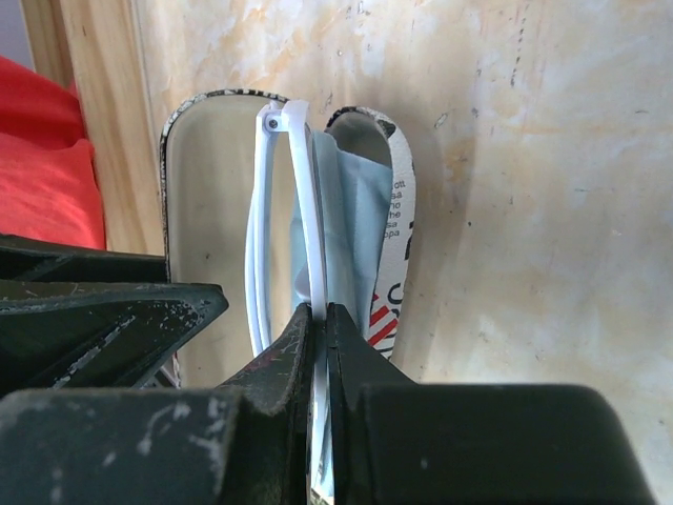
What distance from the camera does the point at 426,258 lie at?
15.8 centimetres

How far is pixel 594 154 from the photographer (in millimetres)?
108

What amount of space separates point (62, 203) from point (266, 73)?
20.0 centimetres

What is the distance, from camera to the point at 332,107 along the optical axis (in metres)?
0.181

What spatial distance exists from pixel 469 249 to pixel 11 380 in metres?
0.160

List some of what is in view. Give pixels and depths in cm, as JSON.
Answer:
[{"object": "sunglasses", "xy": [304, 210], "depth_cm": 12.3}, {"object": "case", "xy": [210, 210], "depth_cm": 16.7}, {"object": "cloth", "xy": [352, 233], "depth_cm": 14.3}]

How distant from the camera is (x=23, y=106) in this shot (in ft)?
0.957

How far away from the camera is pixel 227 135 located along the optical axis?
15.6 centimetres

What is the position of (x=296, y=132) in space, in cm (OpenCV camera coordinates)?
(-1.2, -3.6, 12.0)

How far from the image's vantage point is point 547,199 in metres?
0.119

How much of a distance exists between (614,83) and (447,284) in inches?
3.11

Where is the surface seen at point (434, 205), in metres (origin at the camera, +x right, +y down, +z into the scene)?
(0.036, -0.018, 0.150)

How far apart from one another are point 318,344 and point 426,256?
2.78 inches

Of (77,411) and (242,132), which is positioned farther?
(242,132)

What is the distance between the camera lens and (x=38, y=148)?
0.922 feet

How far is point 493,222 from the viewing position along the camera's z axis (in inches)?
5.26

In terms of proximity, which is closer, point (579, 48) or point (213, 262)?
point (579, 48)
